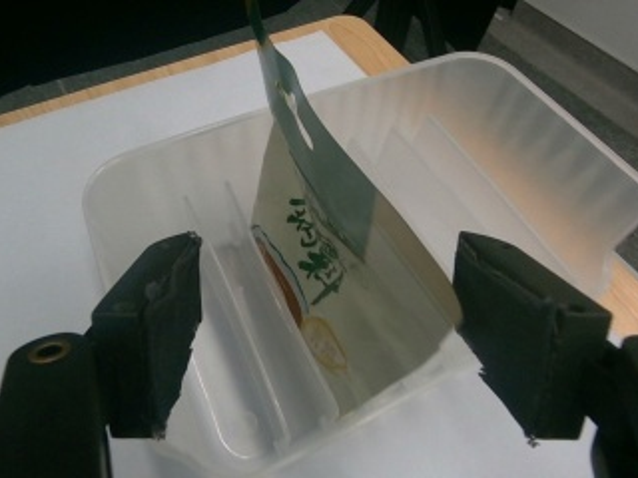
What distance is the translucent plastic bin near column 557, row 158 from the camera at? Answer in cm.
23.6
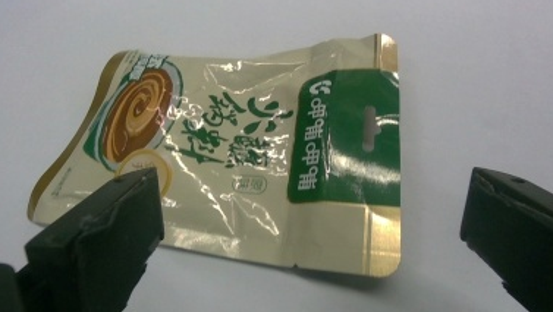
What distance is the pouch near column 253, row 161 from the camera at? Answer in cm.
15.7
